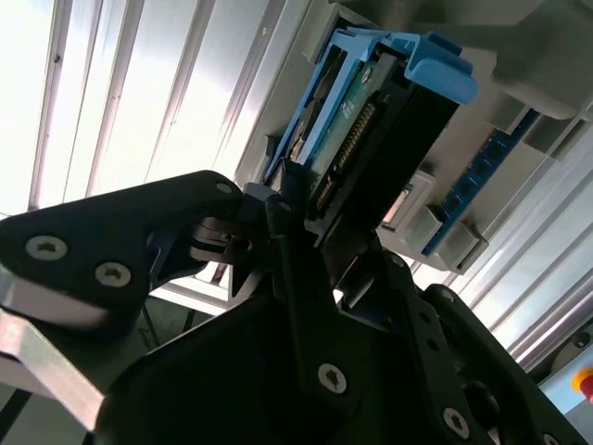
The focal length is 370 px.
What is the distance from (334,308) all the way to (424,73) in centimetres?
6.0

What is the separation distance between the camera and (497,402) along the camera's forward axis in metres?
0.090

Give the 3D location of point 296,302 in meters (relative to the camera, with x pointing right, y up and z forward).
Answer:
(0.000, -0.017, 0.078)

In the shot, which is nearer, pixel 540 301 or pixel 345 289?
pixel 345 289

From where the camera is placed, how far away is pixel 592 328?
1.188ft

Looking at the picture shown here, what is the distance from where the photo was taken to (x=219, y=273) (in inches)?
13.29

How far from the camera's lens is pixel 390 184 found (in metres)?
0.106

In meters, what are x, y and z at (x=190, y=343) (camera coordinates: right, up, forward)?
(-0.019, -0.022, 0.067)

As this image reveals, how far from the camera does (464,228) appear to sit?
0.297 meters

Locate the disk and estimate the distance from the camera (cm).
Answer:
(389, 120), 9.8 cm

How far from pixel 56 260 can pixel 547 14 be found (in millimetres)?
147

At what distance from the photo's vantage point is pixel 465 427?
2.64 inches

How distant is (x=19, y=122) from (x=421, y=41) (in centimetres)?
29.0

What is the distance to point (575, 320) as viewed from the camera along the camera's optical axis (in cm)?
37.8

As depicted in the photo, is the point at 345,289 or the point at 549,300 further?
the point at 549,300

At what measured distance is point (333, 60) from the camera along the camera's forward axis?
0.599 feet

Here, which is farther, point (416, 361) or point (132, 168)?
point (132, 168)

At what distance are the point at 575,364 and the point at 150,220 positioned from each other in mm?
432
